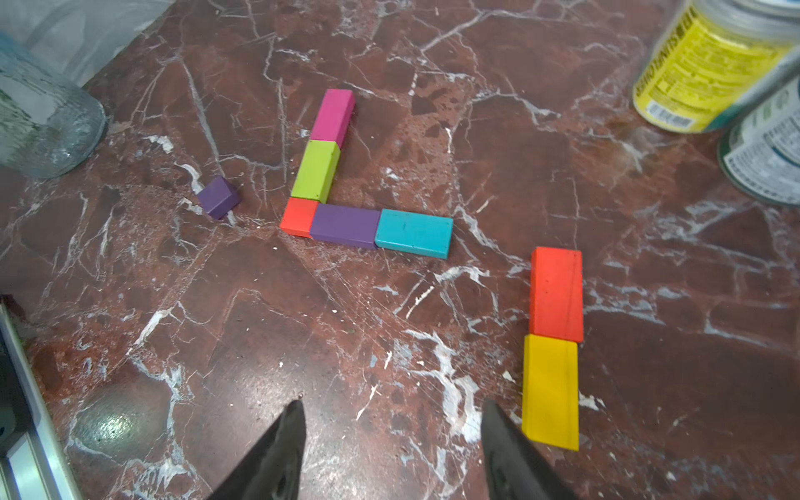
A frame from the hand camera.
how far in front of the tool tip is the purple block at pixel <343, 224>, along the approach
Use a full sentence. Looking down the gripper's axis, the fingertips are behind the purple block at pixel <343, 224> by 164 mm.
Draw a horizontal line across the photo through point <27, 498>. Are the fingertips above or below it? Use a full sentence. In the photo, the fingertips are above point <27, 498>.
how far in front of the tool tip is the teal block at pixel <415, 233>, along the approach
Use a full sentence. Looking down the gripper's axis, the fingertips are behind the teal block at pixel <415, 233> by 148 mm.
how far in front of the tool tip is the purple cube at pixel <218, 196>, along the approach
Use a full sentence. Looking down the gripper's axis, the fingertips are behind the purple cube at pixel <218, 196> by 208 mm.
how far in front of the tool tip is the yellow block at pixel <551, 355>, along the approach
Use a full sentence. Looking down the gripper's axis, the fingertips are behind the yellow block at pixel <551, 355> by 75 mm.
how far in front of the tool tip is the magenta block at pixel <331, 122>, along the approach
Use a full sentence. Looking down the gripper's axis, the fingertips are behind the magenta block at pixel <331, 122> by 242 mm.
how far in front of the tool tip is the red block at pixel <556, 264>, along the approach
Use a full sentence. Looking down the gripper's axis, the fingertips are behind the red block at pixel <556, 264> by 114 mm.
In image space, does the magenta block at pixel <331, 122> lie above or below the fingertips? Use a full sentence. The magenta block at pixel <331, 122> appears above the fingertips in the 2D image.
